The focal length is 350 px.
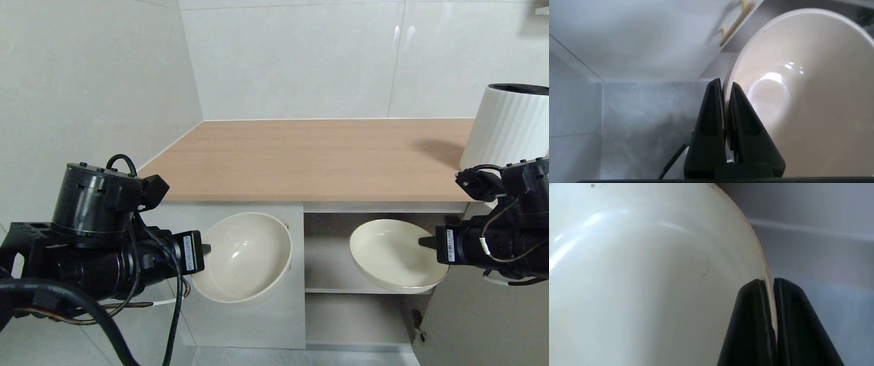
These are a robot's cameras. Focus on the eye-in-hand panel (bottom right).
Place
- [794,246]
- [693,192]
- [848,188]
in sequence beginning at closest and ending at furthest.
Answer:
[693,192] < [848,188] < [794,246]

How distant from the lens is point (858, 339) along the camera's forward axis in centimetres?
79.4

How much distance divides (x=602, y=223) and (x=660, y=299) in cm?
4.6

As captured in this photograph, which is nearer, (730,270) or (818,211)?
(730,270)

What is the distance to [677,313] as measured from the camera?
14.9 cm

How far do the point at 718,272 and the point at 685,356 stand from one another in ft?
0.123

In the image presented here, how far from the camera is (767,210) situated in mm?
522

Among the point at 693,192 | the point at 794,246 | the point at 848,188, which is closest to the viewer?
the point at 693,192

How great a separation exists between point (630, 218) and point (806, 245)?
2.171 feet

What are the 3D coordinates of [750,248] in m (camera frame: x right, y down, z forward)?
(0.014, -0.009, 0.121)

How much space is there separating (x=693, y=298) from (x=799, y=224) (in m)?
0.385

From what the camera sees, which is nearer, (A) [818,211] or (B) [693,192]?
(B) [693,192]

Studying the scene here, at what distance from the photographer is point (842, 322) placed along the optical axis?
819 mm

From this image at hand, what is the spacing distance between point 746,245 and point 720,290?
0.026 m

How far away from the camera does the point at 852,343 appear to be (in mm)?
798

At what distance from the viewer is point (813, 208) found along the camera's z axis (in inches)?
19.57

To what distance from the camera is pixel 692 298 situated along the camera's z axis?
5.81 inches

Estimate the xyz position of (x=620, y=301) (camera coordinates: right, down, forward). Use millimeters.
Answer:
(-40, 13, 160)

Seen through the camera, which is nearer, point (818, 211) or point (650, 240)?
point (650, 240)

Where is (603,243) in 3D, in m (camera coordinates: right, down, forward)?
(-0.049, -0.014, 0.166)

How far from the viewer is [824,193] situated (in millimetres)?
497

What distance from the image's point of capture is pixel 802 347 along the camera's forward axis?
0.088 m

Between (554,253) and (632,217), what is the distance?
0.042m
